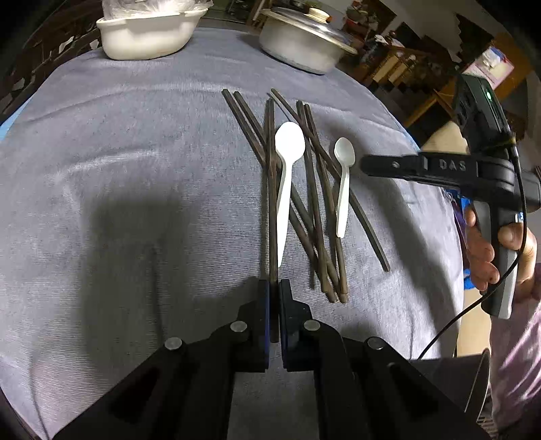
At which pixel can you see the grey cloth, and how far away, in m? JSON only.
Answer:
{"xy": [118, 202], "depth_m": 0.124}

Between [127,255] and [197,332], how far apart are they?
2.74 inches

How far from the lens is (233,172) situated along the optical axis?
0.567ft

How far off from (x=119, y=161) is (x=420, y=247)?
38.2 centimetres

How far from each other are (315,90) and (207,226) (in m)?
0.334

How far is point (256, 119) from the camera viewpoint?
0.209 m

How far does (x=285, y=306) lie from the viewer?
9.4cm

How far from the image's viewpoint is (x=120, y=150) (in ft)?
0.451

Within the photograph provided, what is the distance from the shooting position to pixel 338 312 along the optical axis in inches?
6.37

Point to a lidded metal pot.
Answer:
(304, 40)

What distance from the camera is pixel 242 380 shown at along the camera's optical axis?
113 millimetres

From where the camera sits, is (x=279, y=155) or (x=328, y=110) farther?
(x=328, y=110)

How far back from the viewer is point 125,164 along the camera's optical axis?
0.136 metres

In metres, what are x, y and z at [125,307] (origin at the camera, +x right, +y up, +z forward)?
(-0.093, -0.049, 0.103)

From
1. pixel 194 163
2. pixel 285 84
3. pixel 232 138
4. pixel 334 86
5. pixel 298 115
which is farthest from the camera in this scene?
pixel 334 86

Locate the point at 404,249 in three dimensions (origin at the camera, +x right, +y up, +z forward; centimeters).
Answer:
(17.8, -2.4, 23.3)

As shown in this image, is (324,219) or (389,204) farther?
(389,204)

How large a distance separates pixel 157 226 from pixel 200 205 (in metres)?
0.037

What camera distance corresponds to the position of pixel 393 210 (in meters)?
0.253
